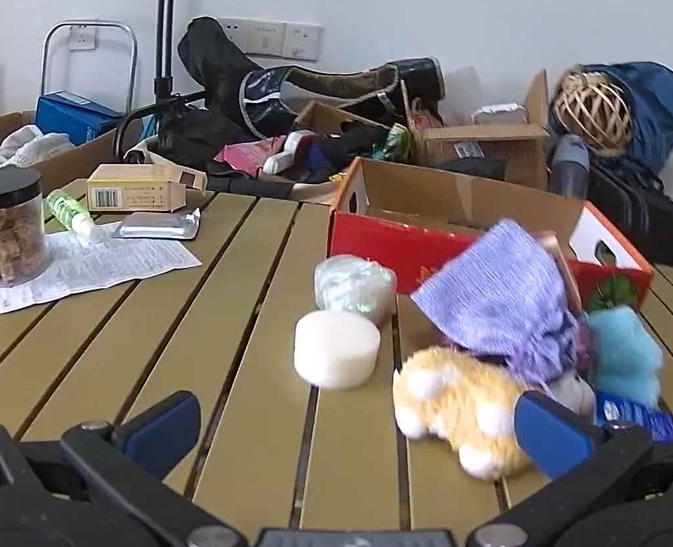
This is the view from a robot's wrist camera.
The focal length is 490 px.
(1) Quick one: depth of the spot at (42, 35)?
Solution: 109.2 centimetres.
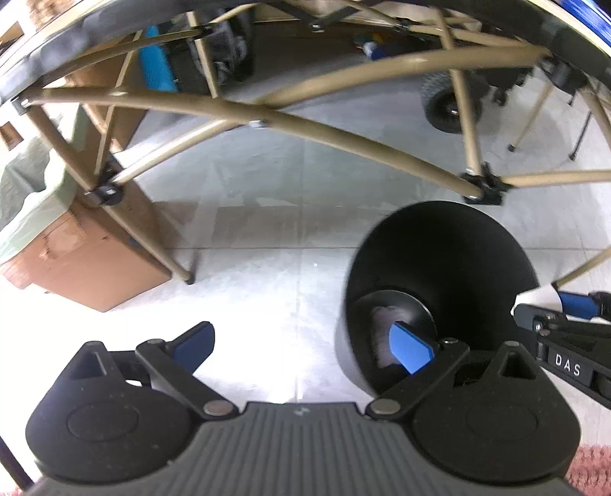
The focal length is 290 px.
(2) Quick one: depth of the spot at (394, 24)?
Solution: 39.5 centimetres.
